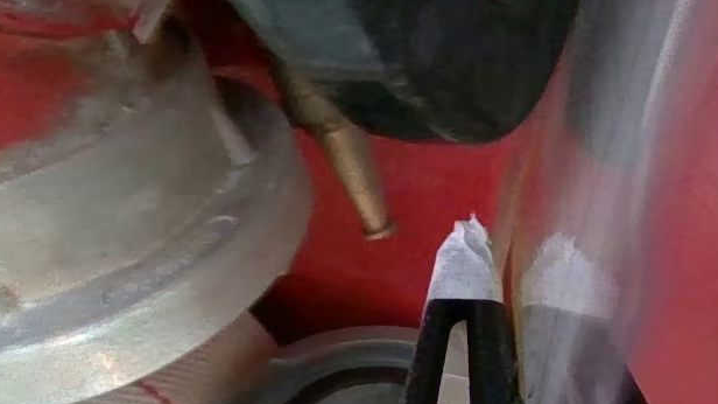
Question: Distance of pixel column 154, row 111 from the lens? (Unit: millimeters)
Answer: 147 mm

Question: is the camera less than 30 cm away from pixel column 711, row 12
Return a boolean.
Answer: true

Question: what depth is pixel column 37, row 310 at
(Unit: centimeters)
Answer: 14.8 cm

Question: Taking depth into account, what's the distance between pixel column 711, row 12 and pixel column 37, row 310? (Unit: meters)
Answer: 0.155 m

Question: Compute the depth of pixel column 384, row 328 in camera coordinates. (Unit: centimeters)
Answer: 25.7 cm

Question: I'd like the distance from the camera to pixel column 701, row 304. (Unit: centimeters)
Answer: 22.0 cm

